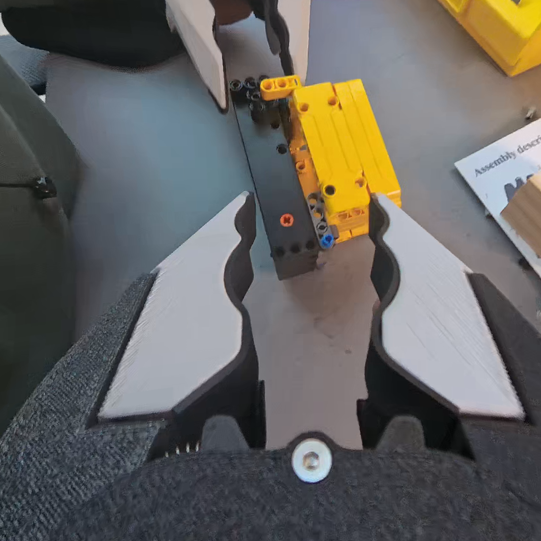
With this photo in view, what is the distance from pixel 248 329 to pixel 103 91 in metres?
0.319

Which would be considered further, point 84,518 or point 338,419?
point 338,419

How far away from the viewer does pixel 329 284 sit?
238 millimetres

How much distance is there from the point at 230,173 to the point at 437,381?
0.237 meters

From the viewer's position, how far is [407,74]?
0.889ft

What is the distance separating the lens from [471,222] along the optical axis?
0.760 ft

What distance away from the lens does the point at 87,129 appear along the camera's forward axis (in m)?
0.305

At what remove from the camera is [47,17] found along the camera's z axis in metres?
0.321

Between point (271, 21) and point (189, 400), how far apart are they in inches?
8.57

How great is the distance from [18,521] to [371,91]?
0.306 metres

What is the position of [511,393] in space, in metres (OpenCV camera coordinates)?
(0.044, 0.022, 0.062)

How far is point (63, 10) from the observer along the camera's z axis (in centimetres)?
31.9

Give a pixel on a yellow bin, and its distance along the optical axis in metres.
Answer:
(511, 17), 0.210 metres

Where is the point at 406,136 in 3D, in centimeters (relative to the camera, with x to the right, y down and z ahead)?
(10.8, -10.5, 25.7)

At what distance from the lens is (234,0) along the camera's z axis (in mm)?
242

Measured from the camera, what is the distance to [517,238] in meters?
0.217
